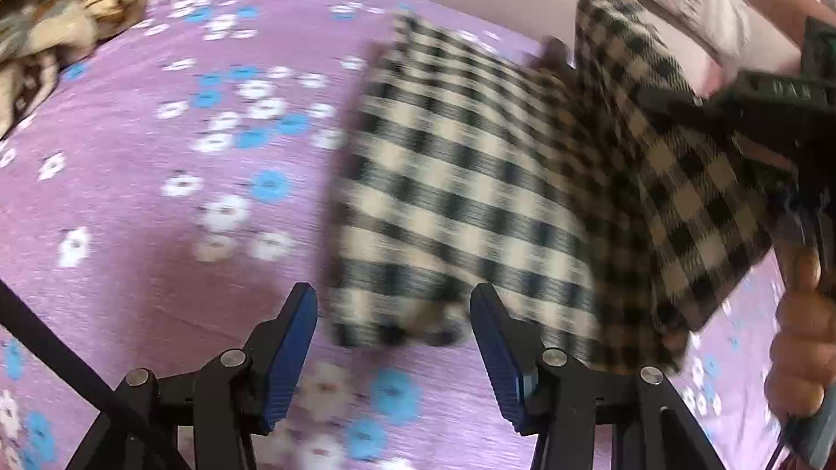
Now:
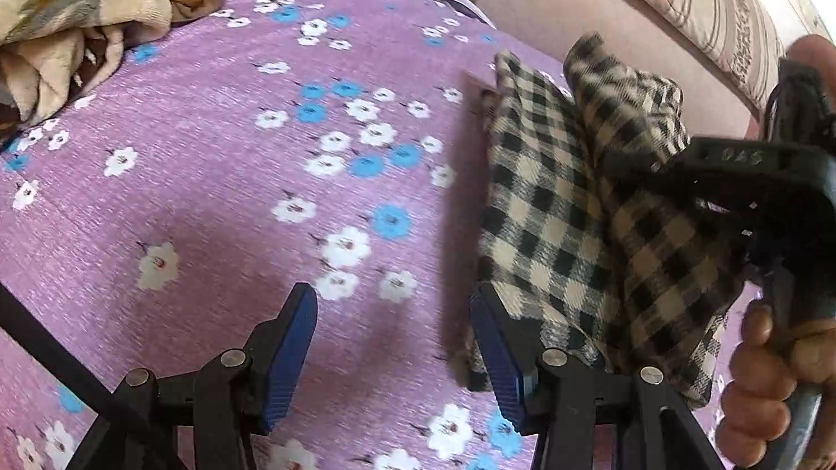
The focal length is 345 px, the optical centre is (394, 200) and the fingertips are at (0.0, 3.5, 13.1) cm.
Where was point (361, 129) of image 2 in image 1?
[252, 106]
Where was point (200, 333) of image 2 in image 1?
[101, 298]
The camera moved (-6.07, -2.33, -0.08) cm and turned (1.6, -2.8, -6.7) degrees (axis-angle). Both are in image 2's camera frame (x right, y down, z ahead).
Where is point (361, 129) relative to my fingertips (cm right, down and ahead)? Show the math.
In image 1: (252, 106)
Lens distortion: too large to triangulate
Depth ≈ 23.7 cm
Right of the camera = (x - centre x) · depth / focal length = (361 - 394) · 23.7 / 345 = -2.3 cm
Down from the camera = (y - centre y) · depth / focal length = (129 - 200) · 23.7 / 345 = -4.9 cm
From the fingertips = (right, down, depth) - fingertips = (-2.3, -4.9, 23.7) - (0.0, 3.5, 13.1) = (-2.3, -8.4, 10.6) cm
Would closing now pinch that exact spot? no
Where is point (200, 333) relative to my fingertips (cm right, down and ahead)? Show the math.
In image 1: (101, 298)
Lens distortion: too large to triangulate
Depth ≈ 13.0 cm
Right of the camera ≈ -8.8 cm
Down from the camera ≈ 6.0 cm
From the fingertips = (right, down, depth) - fingertips = (-8.8, 6.0, 13.0) - (0.0, 3.5, 13.1) = (-8.8, 2.5, -0.1) cm
Would closing now pinch that exact spot? no
